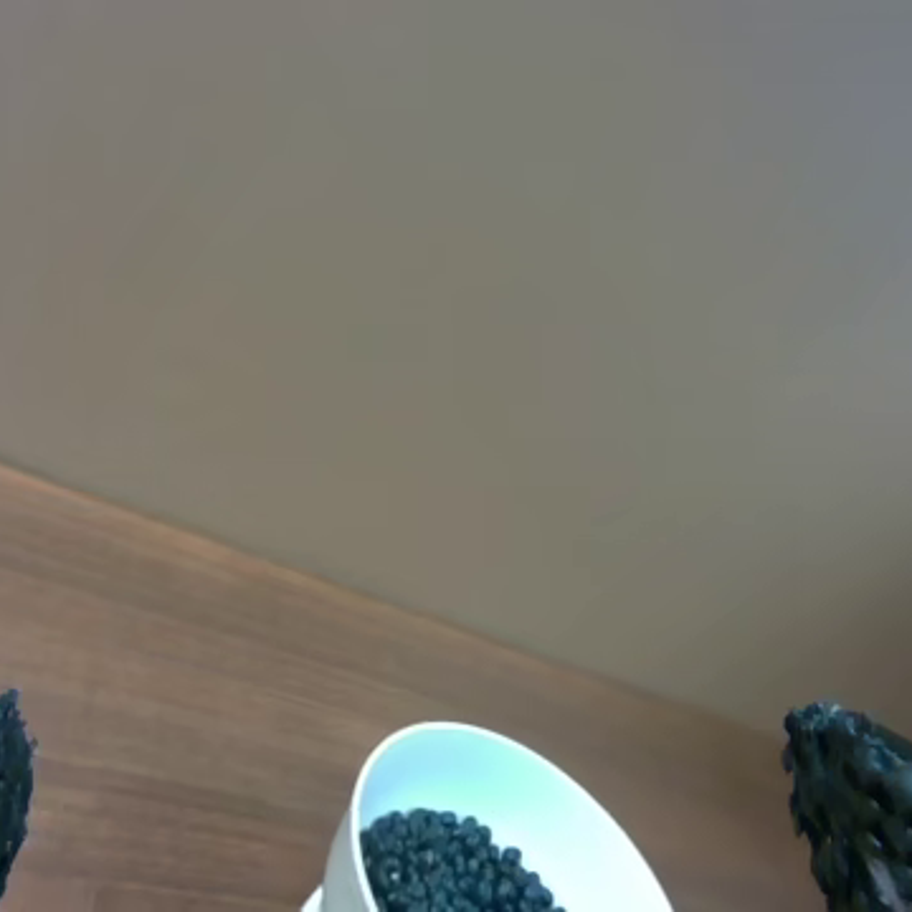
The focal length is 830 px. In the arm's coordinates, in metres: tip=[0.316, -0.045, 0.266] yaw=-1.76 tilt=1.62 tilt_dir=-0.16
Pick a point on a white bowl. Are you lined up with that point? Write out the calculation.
White bowl: pixel (442, 768)
Going straight down, the gripper lands: below the image
Error right in the image ≈ 0.116 m
Error up in the image ≈ 0.237 m
Image right, in the arm's axes = (cos(yaw), sin(yaw)) = (cos(-1.76), sin(-1.76)) = (-0.188, -0.982)
Image up, in the arm's axes = (-sin(yaw), cos(yaw)) = (0.982, -0.188)
Move = error right × image right + error up × image up = 0.116 × (-0.188, -0.982) + 0.237 × (0.982, -0.188) = (0.211, -0.158) m
New position = tip + move = (0.316, -0.045) + (0.211, -0.158) = (0.527, -0.203) m
Distance to move = √(0.211² + (-0.158)²) = 0.264 m
Lined up (within 0.02 m)? 0.264 ≥ 0.02, so no
